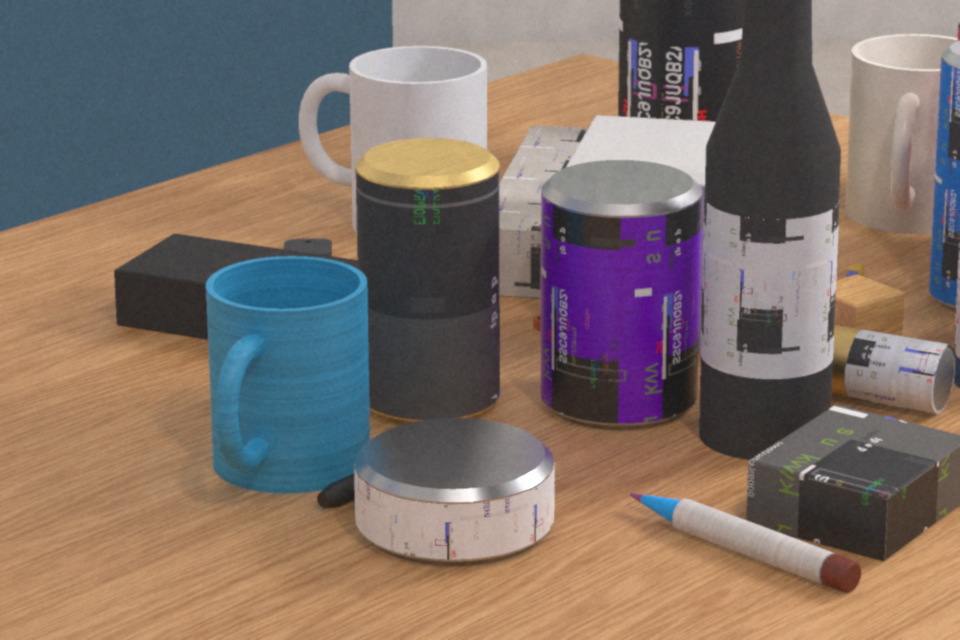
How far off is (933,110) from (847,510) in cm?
42.1

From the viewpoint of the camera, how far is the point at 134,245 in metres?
1.632

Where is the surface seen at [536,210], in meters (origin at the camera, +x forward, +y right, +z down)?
(1.567, 0.029, -0.057)

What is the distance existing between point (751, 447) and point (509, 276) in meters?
0.238

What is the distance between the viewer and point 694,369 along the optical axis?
1.398 metres

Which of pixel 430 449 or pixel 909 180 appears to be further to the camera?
pixel 909 180

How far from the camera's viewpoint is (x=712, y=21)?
1.644 metres

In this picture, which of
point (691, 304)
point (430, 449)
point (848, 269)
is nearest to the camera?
point (430, 449)

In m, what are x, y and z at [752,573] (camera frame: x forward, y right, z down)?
(1.245, 0.113, 0.105)

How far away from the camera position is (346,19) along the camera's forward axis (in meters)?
3.451

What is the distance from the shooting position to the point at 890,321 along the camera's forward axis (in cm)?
146.5

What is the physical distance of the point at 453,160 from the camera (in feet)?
4.498

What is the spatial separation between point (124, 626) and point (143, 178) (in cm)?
210.6

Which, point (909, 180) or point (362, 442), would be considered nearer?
point (362, 442)

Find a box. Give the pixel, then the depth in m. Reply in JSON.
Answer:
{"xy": [856, 482], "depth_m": 1.256}

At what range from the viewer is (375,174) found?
1.358m

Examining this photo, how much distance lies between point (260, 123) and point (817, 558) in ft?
7.273

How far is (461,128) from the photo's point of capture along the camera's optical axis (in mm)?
1613

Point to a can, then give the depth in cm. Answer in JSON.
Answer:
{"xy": [454, 491], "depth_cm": 123.9}
